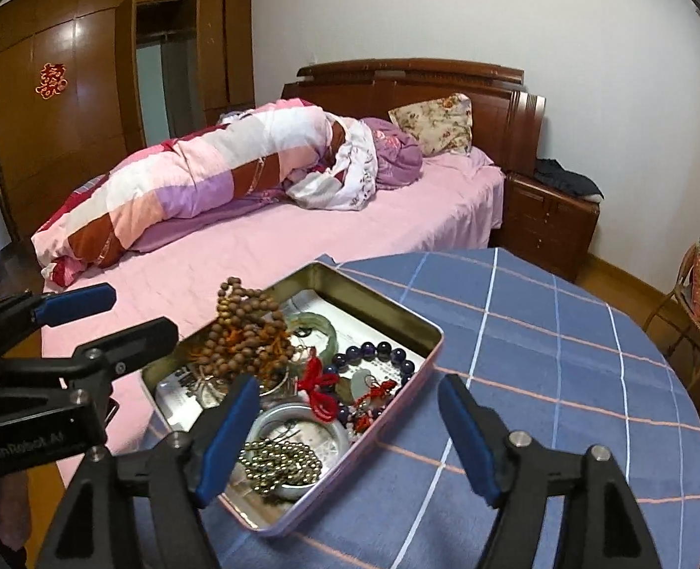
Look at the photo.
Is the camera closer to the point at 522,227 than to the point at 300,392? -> nope
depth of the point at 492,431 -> roughly 0.075 metres
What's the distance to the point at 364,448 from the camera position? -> roughly 0.178 metres
